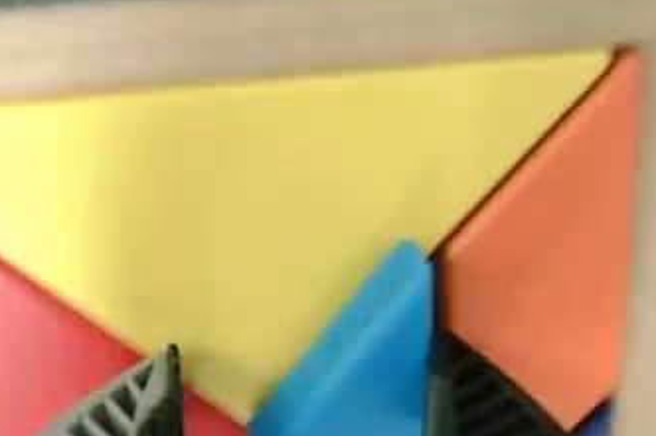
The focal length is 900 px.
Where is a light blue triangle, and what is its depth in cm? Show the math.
Pixel: (348, 393)
Edge pixels: (282, 379), (428, 381)
Apparent span = sqrt((428 - 282)^2 + (381 - 379)^2) = 146 px
True span: about 1.9 cm
Depth = focal length * true span / apparent span = 900 * 1.9 / 146 = 11.7 cm
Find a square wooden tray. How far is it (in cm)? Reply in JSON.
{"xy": [222, 16], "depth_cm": 10.1}
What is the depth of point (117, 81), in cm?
10.4
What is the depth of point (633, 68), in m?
0.105
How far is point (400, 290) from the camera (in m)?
0.109
